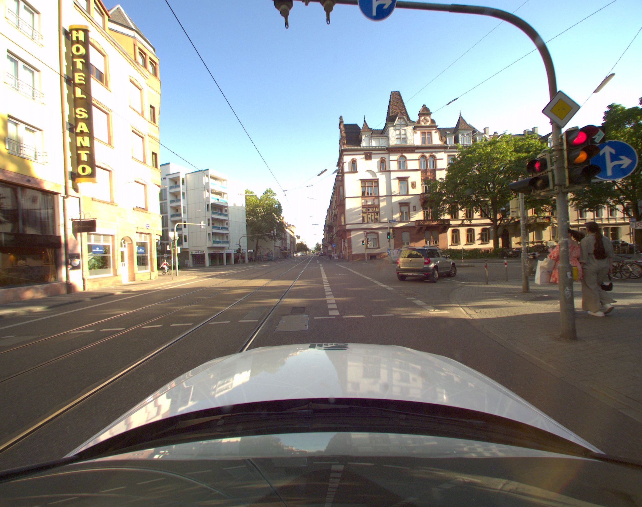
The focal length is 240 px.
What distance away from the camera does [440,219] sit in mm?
36008

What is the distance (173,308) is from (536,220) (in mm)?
47656

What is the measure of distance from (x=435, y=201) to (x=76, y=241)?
33.0m

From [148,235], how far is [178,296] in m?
11.5

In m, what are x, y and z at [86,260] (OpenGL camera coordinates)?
(-13.03, -0.44, -13.10)

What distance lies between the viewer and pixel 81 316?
24.1 feet

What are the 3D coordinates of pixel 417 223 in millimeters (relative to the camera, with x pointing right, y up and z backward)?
(13844, 4182, -36269)

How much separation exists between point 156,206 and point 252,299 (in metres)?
16.2

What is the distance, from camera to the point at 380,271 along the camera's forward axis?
16.6 m

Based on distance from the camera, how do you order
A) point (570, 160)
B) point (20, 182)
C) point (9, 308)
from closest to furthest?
point (570, 160) → point (9, 308) → point (20, 182)

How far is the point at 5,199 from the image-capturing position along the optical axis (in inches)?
393

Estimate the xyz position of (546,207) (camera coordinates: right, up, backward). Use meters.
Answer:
(28.43, 5.69, -30.96)

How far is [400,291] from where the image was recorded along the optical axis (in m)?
8.71

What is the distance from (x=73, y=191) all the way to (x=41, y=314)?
7.49m

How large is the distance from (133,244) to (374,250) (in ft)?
95.0

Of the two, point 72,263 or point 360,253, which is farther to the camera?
point 360,253

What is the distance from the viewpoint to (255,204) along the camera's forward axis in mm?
58610

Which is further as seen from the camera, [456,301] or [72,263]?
[72,263]

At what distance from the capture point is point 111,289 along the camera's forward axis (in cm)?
1324

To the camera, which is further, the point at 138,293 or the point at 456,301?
the point at 138,293

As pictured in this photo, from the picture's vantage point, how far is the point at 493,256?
26812 millimetres

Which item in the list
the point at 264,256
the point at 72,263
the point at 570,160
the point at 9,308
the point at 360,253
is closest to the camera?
the point at 570,160

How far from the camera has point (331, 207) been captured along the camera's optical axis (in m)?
72.0
